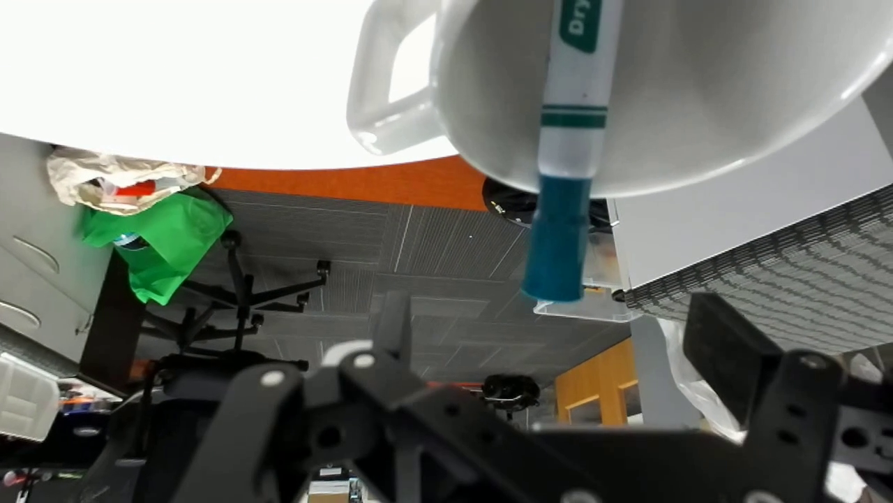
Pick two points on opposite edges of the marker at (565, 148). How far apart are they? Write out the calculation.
Real span ~ 1.6 cm
Edges: (539, 145), (601, 153)
Apparent span = sqrt((601 - 539)**2 + (153 - 145)**2) = 63 px
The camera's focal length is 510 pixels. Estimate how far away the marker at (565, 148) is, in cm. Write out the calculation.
Distance = focal length * real span / apparent span = 510 * 1.6 / 63 = 13.0 cm
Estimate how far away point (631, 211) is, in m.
1.066
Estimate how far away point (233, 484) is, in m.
0.080
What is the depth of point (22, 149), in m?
1.241
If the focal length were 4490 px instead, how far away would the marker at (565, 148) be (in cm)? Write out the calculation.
Distance = focal length * real span / apparent span = 4490 * 1.6 / 63 = 114.0 cm
